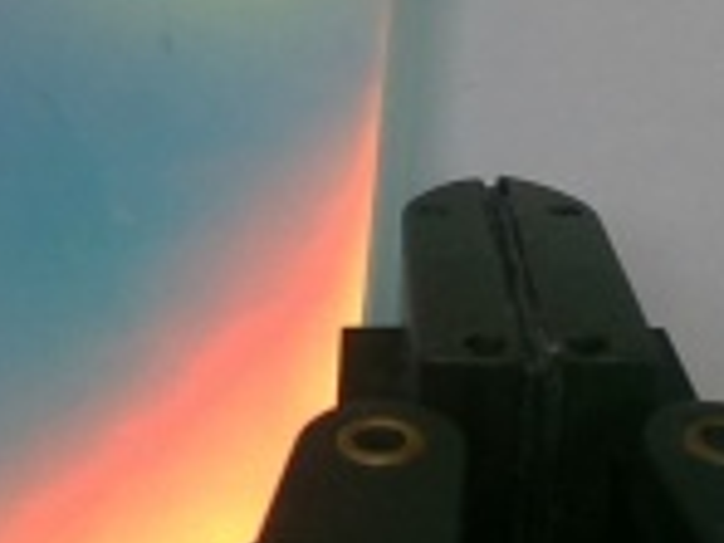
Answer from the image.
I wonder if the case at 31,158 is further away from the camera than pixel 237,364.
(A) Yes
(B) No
A
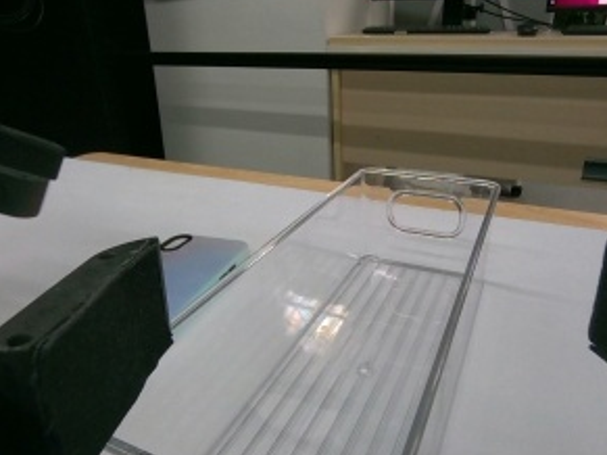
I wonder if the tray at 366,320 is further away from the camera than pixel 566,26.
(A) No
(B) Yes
A
